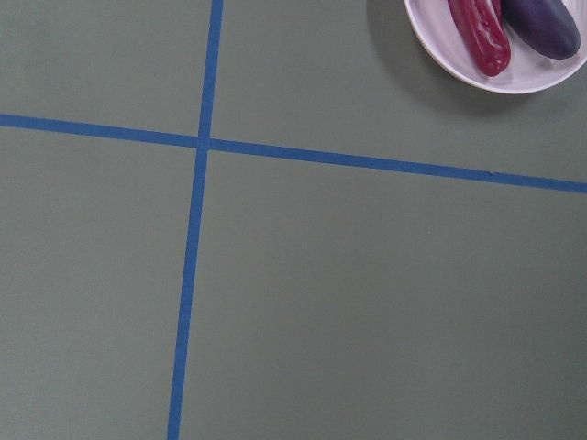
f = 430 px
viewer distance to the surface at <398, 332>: 39.1 cm.
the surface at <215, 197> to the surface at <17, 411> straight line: 24.4 cm.
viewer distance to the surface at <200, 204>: 37.1 cm.
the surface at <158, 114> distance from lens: 36.7 cm.
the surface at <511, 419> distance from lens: 40.3 cm.
